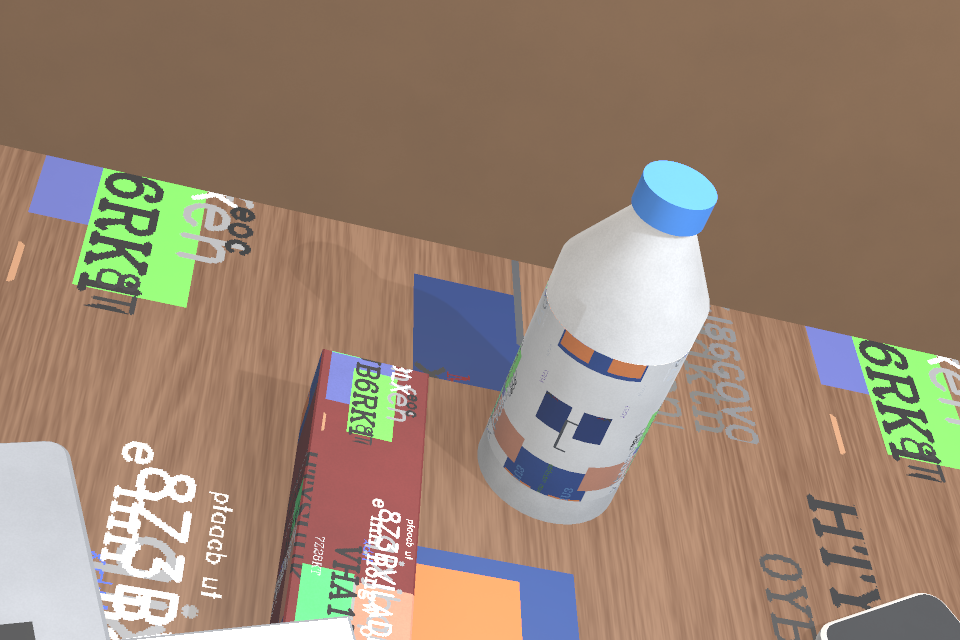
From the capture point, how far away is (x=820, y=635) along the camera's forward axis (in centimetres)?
65.7

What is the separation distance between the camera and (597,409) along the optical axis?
629mm

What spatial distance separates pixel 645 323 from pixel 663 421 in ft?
0.50

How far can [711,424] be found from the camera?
75.3 cm

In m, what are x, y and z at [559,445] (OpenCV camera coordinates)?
(0.032, 0.051, 0.644)

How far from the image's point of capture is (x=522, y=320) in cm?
77.0

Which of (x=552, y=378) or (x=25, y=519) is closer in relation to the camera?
(x=25, y=519)

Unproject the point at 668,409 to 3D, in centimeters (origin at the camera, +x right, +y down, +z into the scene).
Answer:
(9.0, 4.3, 75.2)

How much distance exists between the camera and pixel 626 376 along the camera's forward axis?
618 millimetres

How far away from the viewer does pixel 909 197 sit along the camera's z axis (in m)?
0.85

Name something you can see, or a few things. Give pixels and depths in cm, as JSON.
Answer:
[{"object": "bottle", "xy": [601, 352], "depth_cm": 61.2}]

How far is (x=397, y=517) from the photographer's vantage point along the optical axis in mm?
590

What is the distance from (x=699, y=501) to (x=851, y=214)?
0.22 metres

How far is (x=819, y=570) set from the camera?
0.70 metres

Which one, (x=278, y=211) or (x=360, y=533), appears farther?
(x=278, y=211)

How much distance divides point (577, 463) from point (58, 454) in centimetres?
20.7

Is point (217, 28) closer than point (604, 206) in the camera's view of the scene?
Yes

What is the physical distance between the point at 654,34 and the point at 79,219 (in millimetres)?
291
